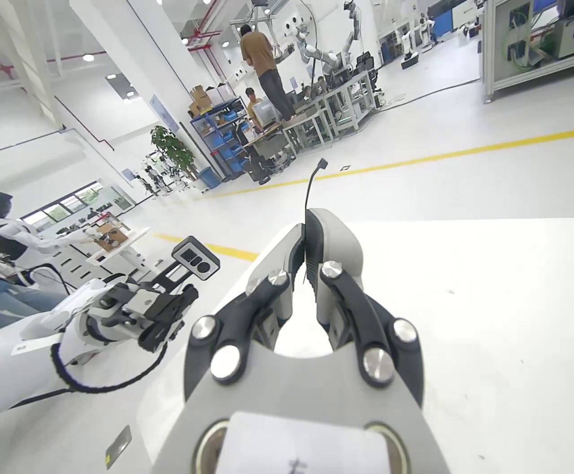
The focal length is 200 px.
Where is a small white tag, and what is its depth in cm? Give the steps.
Pixel: (260, 443)
Edge pixels: (223, 443), (385, 443)
Size in the image = 385 − 223 = 162 px
Physical size ≈ 3.6 cm
Distance from the camera = focal length × physical size / size in the image = 200 × 3.6 / 162 = 4.4 cm
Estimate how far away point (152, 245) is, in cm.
387.0
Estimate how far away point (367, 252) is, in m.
0.466
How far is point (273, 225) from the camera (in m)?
2.339
